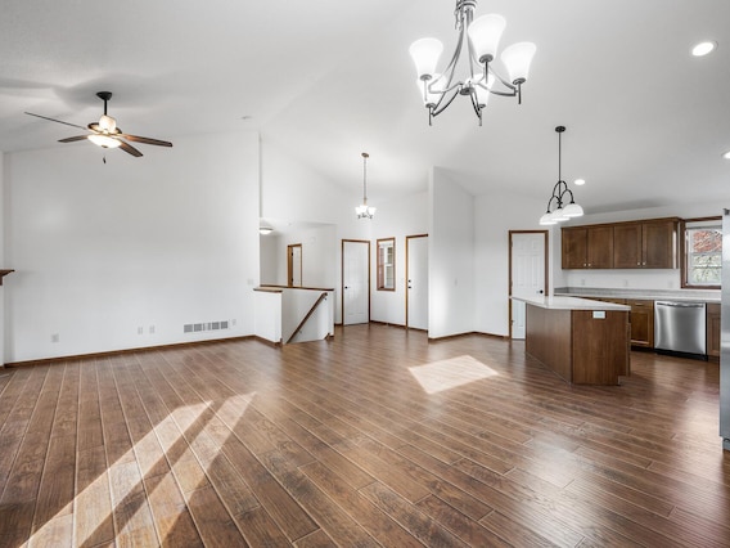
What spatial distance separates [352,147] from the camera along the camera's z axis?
671cm

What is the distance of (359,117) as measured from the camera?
566 cm

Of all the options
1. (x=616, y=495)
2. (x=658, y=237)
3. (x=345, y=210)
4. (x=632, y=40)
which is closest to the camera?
(x=616, y=495)

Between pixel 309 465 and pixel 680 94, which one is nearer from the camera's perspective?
pixel 309 465

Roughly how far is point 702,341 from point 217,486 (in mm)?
6547

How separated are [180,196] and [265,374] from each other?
362 centimetres

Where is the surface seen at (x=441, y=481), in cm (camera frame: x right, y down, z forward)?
(47, 128, 231)

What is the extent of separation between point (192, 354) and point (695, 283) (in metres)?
8.03

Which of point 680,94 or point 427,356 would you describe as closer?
point 680,94

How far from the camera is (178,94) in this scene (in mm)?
4378

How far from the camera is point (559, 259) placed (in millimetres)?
6982

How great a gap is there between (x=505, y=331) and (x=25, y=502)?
6.77 meters

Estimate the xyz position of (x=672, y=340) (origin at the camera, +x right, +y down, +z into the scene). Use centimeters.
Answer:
(463, 99, 559)

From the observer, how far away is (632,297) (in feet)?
20.3

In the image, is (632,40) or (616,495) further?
(632,40)

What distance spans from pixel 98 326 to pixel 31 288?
951mm

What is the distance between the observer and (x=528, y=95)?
418 cm

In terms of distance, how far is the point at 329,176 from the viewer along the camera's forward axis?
8352 mm

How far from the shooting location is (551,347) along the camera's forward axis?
4839 mm

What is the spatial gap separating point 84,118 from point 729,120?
7.14 meters

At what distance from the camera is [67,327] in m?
5.48

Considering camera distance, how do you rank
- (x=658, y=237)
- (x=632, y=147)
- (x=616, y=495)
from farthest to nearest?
1. (x=658, y=237)
2. (x=632, y=147)
3. (x=616, y=495)

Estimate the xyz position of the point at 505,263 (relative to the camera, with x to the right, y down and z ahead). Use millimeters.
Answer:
(2703, -212, 7175)
